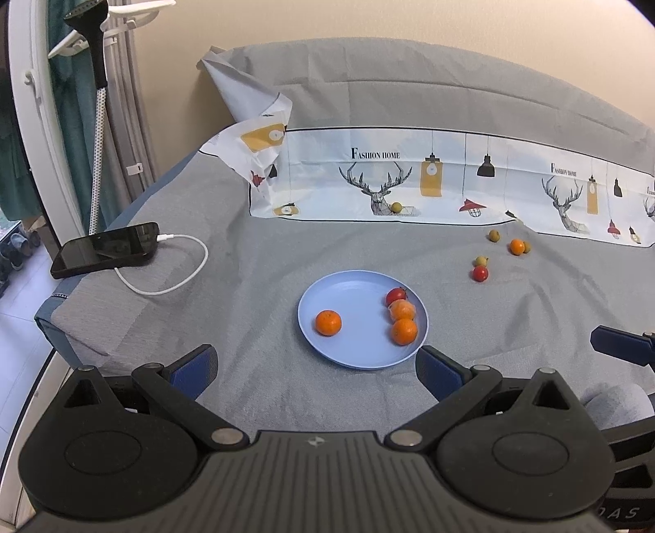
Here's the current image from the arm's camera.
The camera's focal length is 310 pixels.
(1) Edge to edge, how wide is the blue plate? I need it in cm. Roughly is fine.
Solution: 19 centimeters
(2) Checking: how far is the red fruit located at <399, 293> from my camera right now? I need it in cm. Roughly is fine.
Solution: 47 centimeters
